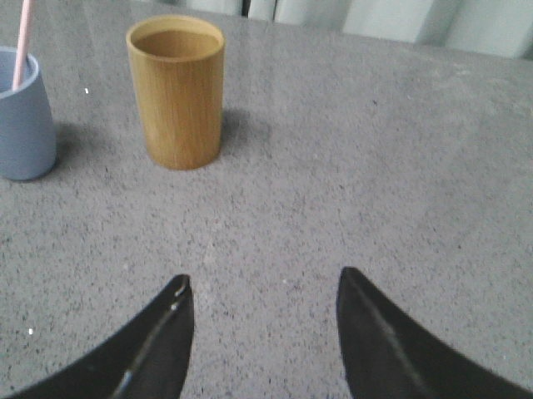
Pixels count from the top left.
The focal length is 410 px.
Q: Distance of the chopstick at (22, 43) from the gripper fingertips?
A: about 12.5in
